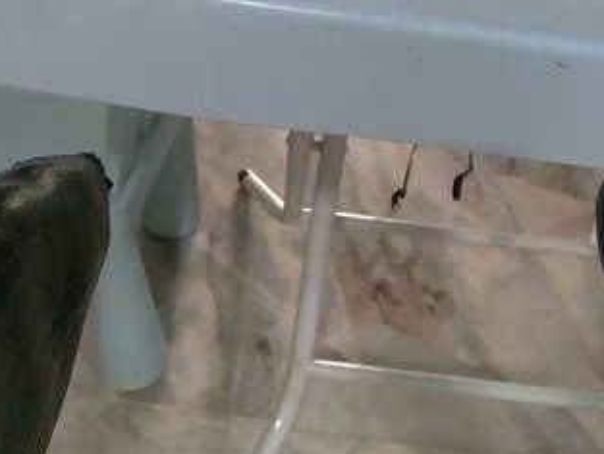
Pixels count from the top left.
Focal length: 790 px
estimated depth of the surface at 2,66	20.5 centimeters
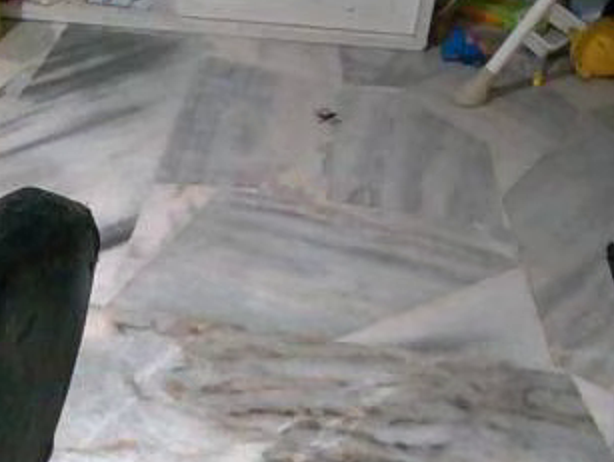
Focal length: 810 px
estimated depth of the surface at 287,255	119.9 centimeters
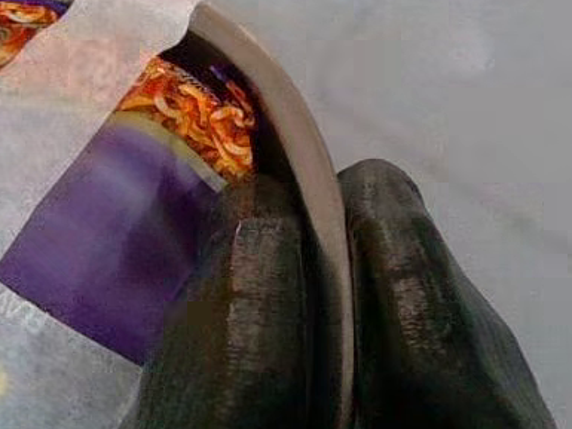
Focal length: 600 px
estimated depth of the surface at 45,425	9.5 centimeters
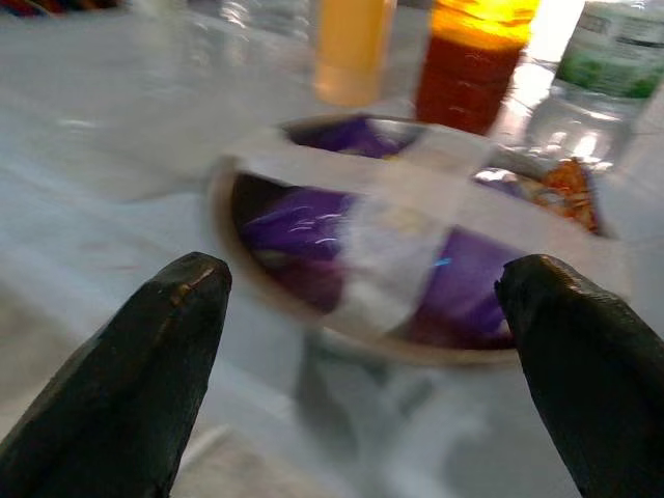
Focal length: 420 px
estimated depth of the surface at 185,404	7.4 centimeters
